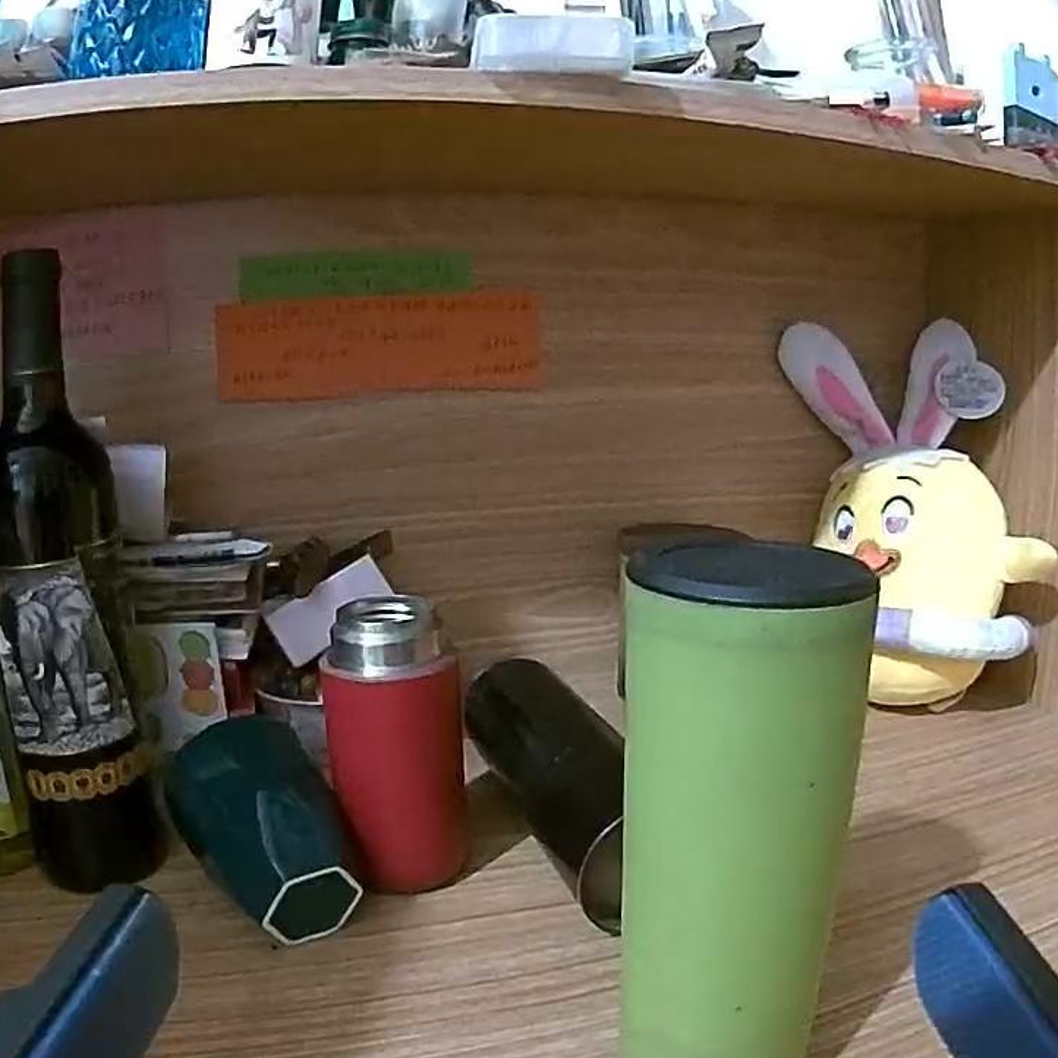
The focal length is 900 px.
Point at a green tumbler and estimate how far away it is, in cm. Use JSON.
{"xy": [746, 819], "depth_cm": 21.6}
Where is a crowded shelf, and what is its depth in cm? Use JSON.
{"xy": [400, 129], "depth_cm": 35.4}
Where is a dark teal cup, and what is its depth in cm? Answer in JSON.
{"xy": [270, 827], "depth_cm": 35.2}
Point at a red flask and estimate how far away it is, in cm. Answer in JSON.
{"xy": [393, 748], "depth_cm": 37.3}
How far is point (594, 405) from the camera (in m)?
0.596
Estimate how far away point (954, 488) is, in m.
0.548
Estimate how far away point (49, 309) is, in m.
0.328
